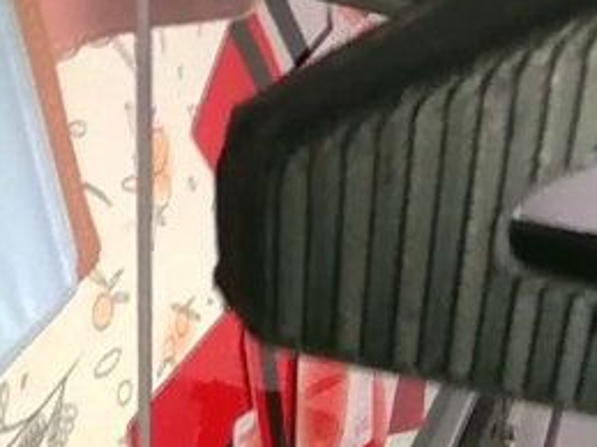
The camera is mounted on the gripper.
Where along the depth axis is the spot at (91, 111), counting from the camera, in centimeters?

about 21.2 centimeters

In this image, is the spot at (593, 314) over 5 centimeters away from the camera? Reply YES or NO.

YES

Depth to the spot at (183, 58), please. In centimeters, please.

about 25.1 centimeters

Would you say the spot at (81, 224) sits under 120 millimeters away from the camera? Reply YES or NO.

NO

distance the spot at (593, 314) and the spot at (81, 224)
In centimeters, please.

about 15.8 centimeters

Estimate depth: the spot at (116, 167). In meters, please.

about 0.223 meters

